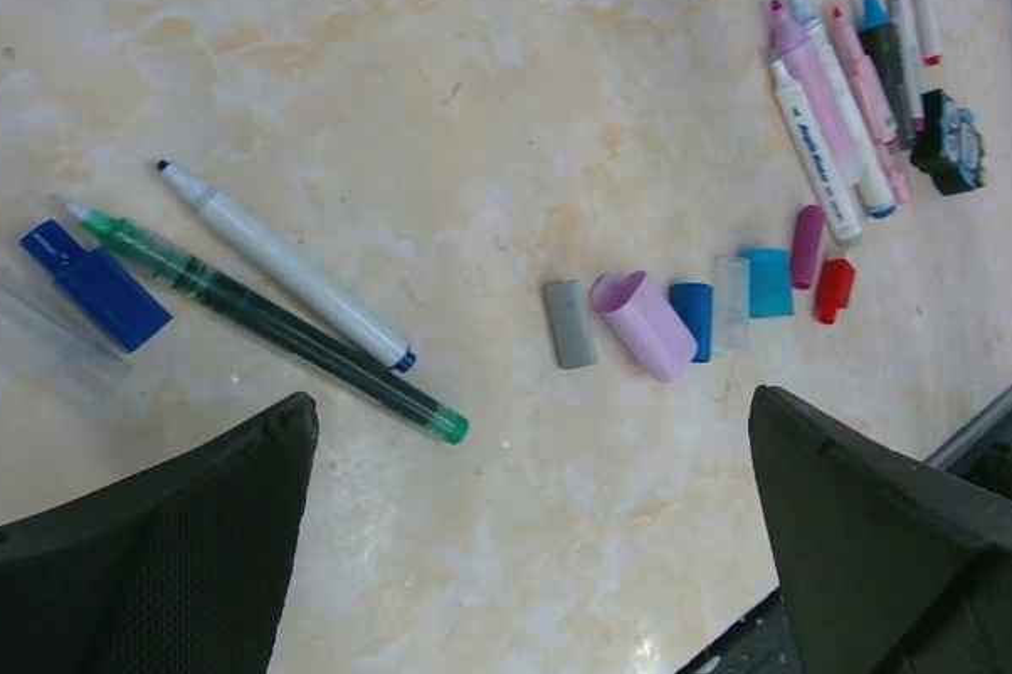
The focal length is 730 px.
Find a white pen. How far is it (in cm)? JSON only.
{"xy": [261, 244], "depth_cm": 19.4}
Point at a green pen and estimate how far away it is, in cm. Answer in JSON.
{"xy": [157, 256], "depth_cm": 17.4}
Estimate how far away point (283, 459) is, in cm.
12.6
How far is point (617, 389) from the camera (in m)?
0.276
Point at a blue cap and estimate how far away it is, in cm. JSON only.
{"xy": [98, 284], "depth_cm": 16.2}
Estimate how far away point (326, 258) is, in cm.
20.9
